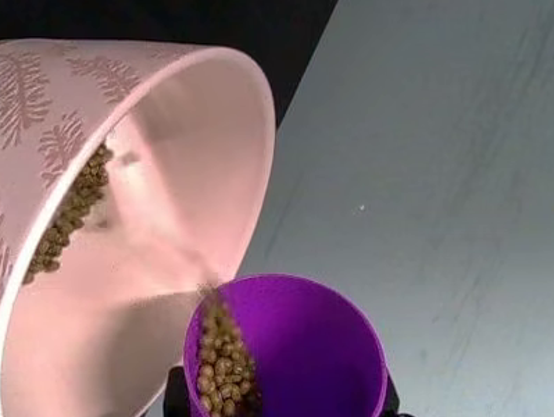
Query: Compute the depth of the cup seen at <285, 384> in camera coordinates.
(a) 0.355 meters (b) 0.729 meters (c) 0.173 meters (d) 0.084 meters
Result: c
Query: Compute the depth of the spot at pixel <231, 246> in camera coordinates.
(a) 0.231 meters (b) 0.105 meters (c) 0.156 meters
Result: a
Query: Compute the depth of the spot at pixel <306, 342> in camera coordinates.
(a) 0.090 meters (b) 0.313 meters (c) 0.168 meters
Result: c
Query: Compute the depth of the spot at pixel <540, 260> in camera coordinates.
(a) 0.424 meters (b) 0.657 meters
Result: b
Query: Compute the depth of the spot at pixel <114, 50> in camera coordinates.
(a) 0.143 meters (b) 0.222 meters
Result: a
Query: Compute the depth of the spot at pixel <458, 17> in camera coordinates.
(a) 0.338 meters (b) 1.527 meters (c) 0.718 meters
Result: c
